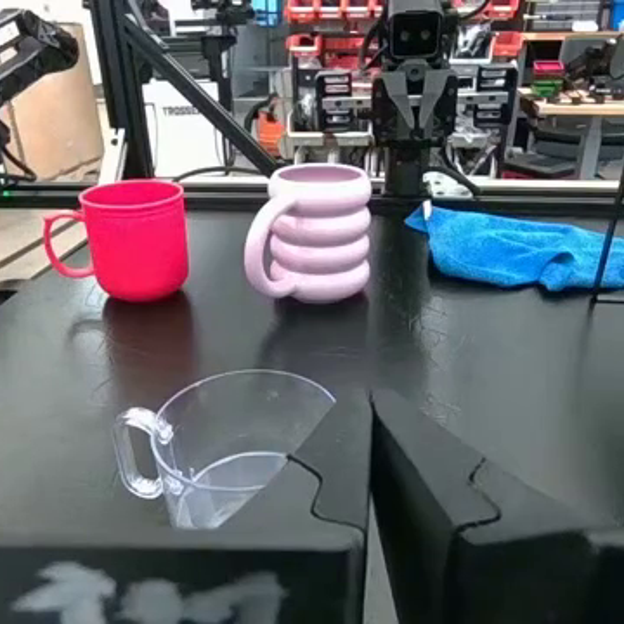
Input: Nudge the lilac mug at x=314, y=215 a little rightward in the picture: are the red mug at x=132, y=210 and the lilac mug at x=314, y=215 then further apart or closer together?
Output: further apart
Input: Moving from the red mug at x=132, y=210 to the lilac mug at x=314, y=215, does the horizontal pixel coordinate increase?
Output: yes
